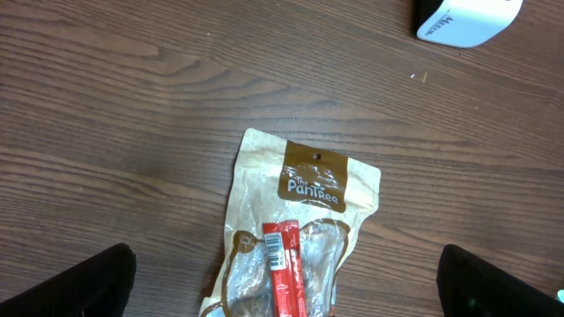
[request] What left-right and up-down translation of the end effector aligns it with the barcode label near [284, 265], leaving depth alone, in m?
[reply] right 0.001 m; down 0.129 m
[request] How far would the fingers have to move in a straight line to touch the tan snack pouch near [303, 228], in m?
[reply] ~0.179 m
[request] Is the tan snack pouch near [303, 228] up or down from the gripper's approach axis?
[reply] down
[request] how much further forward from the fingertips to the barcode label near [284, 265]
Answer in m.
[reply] ~0.121 m
